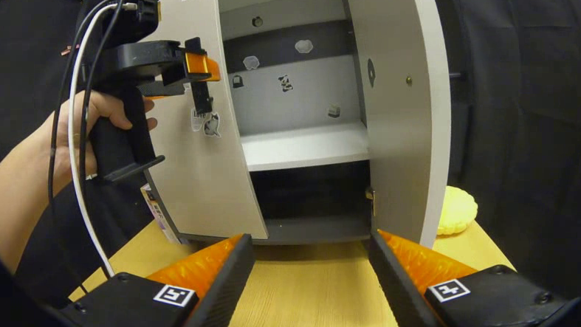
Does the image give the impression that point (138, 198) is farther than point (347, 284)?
Yes

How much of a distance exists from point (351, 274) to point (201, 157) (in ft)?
1.511

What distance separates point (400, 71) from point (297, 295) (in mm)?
538

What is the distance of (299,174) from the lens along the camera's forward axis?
0.766 m

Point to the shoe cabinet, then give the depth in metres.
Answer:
(276,74), 0.644 metres

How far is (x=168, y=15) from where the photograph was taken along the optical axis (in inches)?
12.93

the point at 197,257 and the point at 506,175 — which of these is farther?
the point at 506,175

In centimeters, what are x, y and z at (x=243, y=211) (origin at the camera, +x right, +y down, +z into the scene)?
(-11.1, 13.0, 53.8)

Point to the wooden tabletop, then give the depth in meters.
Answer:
[306,311], 0.421 meters

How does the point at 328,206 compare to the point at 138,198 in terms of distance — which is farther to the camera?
the point at 138,198

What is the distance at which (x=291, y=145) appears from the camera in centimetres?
55.2

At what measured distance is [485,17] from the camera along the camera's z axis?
1.574 feet

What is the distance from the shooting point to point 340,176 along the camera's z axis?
0.745 m

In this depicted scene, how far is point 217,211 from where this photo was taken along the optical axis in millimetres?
546

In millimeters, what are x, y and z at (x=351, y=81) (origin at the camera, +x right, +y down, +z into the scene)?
(176, -265, 624)

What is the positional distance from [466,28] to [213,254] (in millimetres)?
1049

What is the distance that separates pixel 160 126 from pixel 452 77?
3.058ft

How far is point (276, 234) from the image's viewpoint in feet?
1.796

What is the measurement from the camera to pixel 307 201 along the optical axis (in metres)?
0.665
